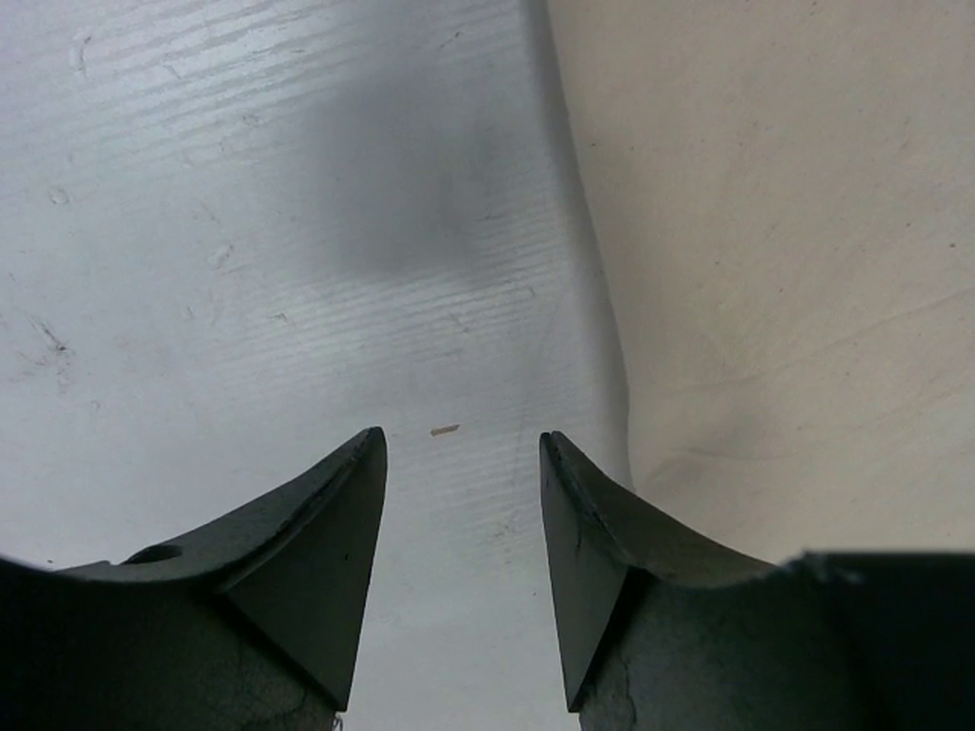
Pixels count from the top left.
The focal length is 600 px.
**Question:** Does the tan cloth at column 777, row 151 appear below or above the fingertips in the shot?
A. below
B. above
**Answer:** B

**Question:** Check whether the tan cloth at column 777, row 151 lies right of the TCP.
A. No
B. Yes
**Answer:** B

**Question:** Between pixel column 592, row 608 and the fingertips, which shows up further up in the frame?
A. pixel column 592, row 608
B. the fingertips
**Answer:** B

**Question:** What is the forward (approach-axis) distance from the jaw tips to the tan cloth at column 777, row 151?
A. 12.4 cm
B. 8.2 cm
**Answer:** B

